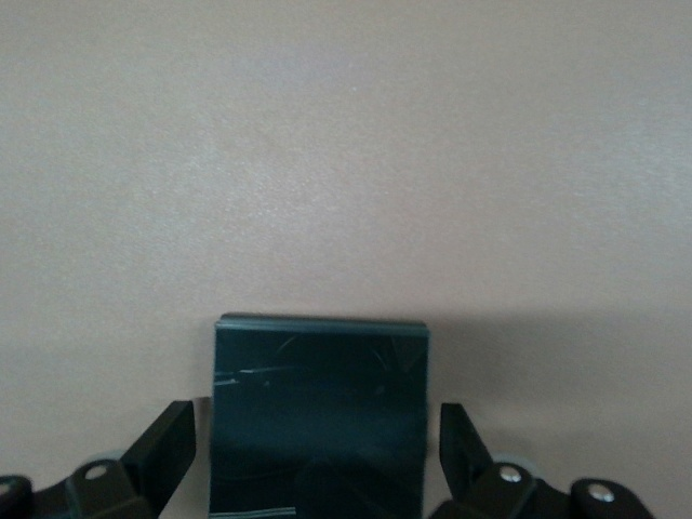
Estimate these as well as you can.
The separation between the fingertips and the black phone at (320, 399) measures 0.026 m.
